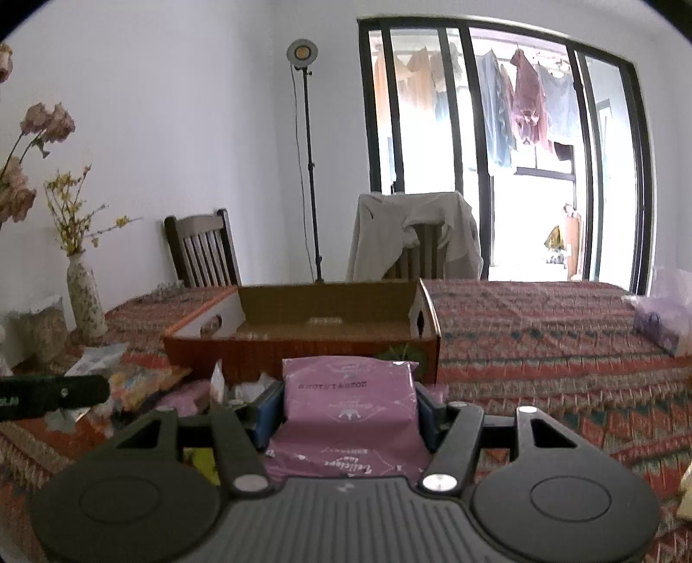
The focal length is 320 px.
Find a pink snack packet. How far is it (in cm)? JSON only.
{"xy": [350, 390], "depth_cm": 12.3}
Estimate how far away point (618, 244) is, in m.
1.875
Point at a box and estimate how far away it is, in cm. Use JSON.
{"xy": [302, 341], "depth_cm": 32.4}
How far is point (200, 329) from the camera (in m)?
0.440
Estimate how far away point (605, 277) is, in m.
1.977
